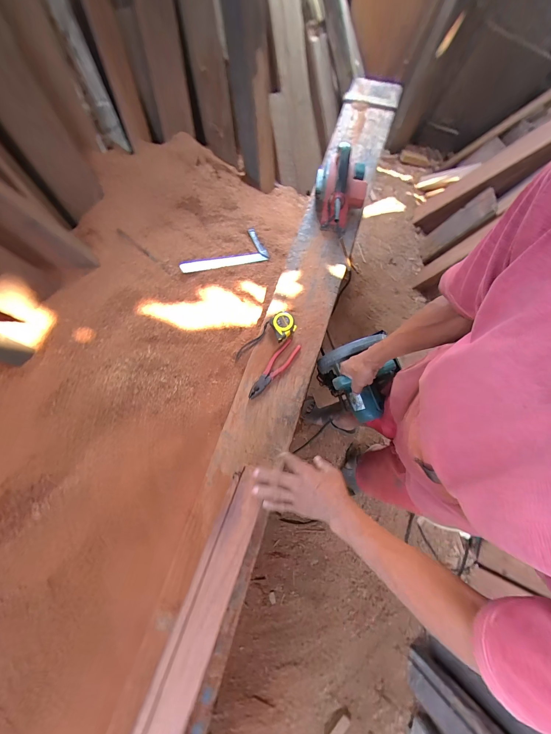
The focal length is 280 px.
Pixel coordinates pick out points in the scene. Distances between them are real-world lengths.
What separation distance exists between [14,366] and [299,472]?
0.724m

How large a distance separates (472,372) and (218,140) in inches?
46.36

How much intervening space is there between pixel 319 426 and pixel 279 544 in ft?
1.695

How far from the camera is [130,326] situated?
2.518 feet

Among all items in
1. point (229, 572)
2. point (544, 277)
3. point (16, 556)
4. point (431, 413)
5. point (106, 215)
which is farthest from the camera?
point (106, 215)

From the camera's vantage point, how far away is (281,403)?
0.734 meters

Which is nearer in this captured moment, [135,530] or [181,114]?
[135,530]

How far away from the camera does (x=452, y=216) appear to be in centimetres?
133.8

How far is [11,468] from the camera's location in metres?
0.633

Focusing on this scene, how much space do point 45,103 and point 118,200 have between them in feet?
0.708

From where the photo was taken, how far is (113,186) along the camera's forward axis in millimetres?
779

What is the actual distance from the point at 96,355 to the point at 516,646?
2.844 ft

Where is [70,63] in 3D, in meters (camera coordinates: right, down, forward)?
(-0.478, -0.709, 0.663)

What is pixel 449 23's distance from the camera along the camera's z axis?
1.480 m

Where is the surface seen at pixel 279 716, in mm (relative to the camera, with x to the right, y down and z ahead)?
(14, 1255, 1020)

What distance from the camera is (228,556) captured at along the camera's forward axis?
525mm

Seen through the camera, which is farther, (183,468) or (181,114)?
(181,114)

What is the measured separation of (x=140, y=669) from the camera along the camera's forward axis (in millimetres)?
563

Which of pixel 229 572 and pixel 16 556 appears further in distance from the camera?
pixel 16 556

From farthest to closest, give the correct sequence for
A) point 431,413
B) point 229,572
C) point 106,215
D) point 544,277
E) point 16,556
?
point 106,215, point 16,556, point 229,572, point 431,413, point 544,277

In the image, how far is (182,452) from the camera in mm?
748

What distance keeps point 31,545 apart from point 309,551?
0.941m

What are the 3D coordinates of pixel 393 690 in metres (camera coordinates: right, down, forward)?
(0.424, 1.165, 1.023)
